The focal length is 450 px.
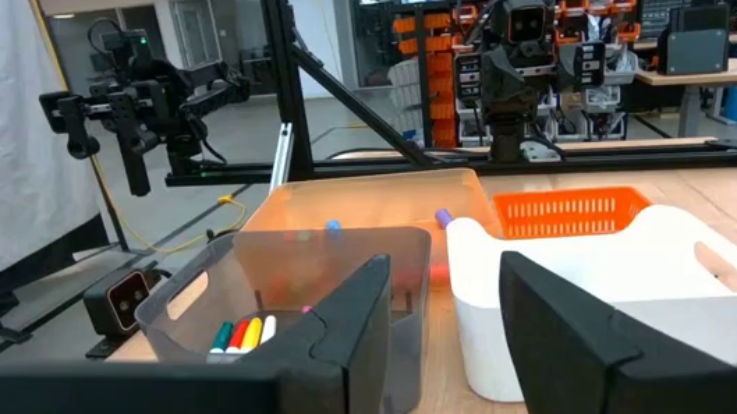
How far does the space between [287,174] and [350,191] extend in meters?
0.181

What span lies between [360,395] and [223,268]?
1.187ft

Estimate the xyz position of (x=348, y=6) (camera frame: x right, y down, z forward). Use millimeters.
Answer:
(-192, -2020, 4494)

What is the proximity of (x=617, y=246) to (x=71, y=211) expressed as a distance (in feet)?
8.607

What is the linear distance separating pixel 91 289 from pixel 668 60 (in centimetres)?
228.9

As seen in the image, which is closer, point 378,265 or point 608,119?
point 378,265

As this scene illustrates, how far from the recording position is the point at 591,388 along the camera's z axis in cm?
6.3

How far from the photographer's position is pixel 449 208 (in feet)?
1.919

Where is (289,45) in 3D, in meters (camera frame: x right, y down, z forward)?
(-0.125, -0.258, 0.719)

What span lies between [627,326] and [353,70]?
15.850 feet

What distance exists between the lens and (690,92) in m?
2.073

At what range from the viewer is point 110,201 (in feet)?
8.638

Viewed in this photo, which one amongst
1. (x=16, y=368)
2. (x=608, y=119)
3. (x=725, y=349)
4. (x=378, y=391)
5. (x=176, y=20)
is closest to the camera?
(x=16, y=368)

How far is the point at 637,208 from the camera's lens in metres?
0.445

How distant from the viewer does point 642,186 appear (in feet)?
1.987

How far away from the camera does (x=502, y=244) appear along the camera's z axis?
1.284ft

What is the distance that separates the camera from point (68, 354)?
1813mm

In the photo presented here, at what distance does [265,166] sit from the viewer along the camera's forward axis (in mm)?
849

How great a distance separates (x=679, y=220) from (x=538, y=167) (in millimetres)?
361

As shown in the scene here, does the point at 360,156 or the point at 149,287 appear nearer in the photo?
the point at 149,287

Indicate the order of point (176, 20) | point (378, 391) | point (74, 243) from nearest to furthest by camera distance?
point (378, 391)
point (74, 243)
point (176, 20)

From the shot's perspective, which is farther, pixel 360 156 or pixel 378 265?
pixel 360 156

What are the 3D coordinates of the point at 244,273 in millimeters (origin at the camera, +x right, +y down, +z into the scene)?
(-113, 61, 425)
